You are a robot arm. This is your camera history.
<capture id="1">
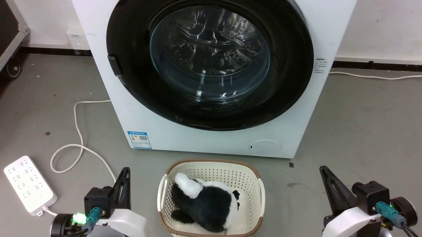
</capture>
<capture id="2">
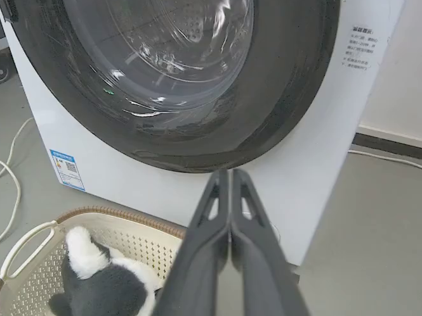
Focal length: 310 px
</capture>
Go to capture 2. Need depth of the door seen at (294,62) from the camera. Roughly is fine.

34 centimetres

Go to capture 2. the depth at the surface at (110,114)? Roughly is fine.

52 centimetres

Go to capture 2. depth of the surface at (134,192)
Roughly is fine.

68 centimetres

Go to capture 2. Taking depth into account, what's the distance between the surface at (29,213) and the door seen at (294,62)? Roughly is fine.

70 centimetres

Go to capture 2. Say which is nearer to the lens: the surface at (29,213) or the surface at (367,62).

the surface at (367,62)

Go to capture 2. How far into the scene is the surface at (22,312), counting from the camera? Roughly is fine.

49 centimetres

